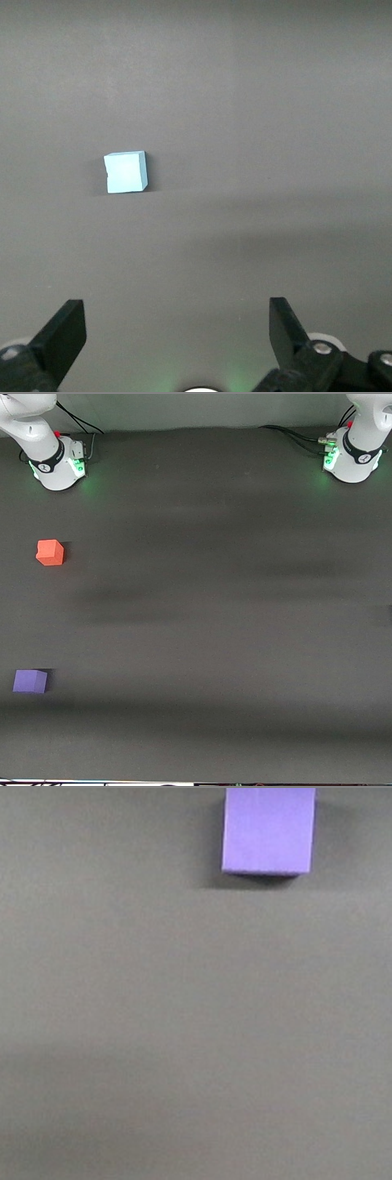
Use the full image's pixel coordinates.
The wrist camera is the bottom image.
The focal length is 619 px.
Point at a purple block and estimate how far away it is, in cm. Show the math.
Pixel: (271, 828)
Edge pixels: (224, 826), (313, 829)
Size in the image = √((313 - 224)² + (829 - 826)²) = 89 px
Actual size ≈ 6.1 cm
Depth = focal length · actual size / size in the image = 619 · 6.1 / 89 = 42.4 cm
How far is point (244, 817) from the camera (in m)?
0.425
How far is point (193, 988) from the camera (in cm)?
51.2
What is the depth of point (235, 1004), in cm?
51.1
